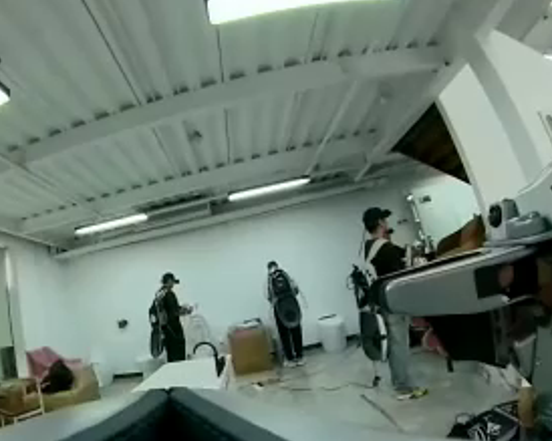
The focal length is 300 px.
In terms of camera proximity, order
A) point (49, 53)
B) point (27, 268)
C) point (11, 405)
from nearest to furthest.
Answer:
point (49, 53) < point (11, 405) < point (27, 268)

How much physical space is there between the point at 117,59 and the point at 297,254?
4.01m

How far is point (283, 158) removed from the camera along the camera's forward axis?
13.551 ft

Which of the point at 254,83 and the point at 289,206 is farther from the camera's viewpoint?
the point at 289,206

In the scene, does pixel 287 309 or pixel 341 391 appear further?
pixel 287 309

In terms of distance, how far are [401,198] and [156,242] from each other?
4335 mm

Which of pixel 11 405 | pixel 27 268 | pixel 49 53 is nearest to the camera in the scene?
pixel 49 53

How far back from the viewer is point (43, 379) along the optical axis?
232.4 cm

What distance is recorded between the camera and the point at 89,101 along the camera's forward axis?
6.573 ft

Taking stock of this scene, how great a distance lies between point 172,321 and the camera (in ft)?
12.46

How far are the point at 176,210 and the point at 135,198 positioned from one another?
2.703 ft

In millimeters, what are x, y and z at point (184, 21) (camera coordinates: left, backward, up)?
(487, -1711, 1285)

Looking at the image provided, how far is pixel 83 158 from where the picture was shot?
2.70 m

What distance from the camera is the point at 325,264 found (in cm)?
519.8

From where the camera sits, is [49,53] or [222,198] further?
[222,198]

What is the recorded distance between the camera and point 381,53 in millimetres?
2669

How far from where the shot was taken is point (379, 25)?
2337 mm

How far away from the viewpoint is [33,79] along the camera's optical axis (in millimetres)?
1536

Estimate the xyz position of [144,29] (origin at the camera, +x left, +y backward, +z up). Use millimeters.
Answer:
(730, -1628, 1235)

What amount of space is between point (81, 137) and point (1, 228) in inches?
92.14

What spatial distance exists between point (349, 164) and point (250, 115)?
2260 mm

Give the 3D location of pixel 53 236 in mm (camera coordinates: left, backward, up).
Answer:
(3495, -3941, -218)

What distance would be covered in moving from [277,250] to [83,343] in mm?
3634
